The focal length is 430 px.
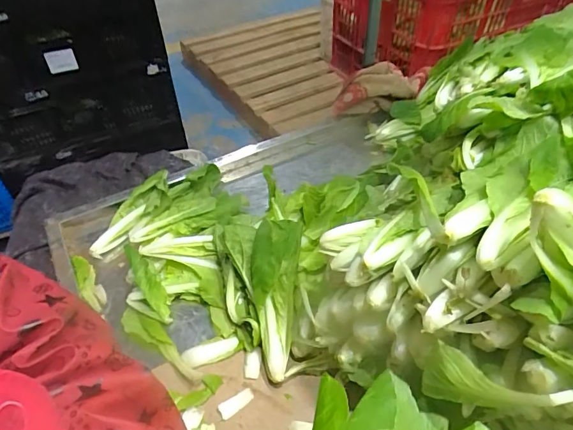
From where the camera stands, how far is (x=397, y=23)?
3.346 ft

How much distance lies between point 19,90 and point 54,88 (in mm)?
82

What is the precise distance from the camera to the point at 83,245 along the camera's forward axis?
592 millimetres

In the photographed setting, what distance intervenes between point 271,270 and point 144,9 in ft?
2.952

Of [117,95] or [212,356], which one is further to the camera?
[117,95]

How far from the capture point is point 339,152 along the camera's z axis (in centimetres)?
71.5

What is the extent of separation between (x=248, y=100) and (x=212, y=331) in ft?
5.652

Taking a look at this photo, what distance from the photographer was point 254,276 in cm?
46.6

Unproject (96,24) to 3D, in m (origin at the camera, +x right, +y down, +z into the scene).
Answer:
(-0.488, -0.490, 1.103)

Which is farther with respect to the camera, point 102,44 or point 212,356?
point 102,44

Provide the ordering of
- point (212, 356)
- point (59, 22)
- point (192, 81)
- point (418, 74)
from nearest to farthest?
point (212, 356)
point (418, 74)
point (59, 22)
point (192, 81)

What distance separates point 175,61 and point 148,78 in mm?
905

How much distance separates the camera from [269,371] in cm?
44.4

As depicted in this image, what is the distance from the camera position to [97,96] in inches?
48.10

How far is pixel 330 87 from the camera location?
6.651 feet

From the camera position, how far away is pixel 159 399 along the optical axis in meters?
0.317

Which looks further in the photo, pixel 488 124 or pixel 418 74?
pixel 418 74

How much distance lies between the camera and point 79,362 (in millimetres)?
279

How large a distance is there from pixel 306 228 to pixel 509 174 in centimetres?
24.3

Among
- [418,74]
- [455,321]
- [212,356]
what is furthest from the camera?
[418,74]

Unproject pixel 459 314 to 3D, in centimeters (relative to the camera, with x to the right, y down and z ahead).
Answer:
(12.2, 7.0, 30.1)

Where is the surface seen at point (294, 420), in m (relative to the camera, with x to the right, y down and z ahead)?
(0.008, 0.201, 0.420)

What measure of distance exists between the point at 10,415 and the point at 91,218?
442 millimetres
